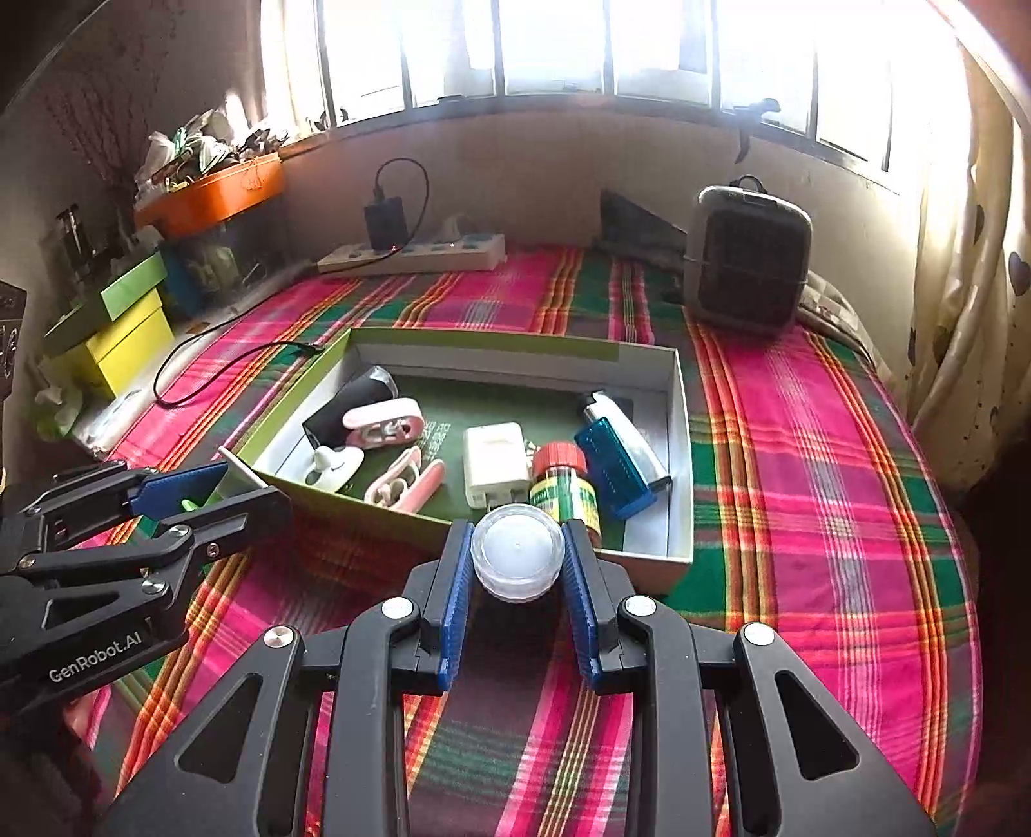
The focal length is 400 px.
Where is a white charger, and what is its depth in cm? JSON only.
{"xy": [494, 461], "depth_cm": 19.7}
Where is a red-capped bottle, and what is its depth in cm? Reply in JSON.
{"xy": [564, 480], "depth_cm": 17.2}
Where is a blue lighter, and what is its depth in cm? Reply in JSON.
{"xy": [615, 461], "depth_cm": 19.4}
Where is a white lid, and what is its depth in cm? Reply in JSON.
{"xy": [517, 559], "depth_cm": 10.6}
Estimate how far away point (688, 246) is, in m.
0.308
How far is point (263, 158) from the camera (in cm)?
41.0
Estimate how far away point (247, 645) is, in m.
0.145
